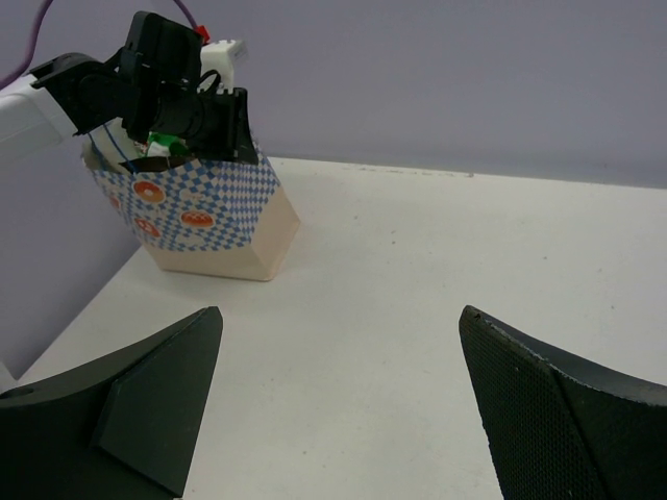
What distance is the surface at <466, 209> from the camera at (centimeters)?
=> 74.1 cm.
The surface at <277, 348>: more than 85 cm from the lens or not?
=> No.
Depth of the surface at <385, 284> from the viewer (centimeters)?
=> 67.9 cm.
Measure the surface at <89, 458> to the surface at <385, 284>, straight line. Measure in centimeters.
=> 61.8 cm.
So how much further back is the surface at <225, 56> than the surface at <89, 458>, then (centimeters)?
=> 42.9 cm.
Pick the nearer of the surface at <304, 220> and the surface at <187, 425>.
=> The surface at <187, 425>.
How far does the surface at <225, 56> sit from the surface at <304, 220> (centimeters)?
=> 38.2 cm.
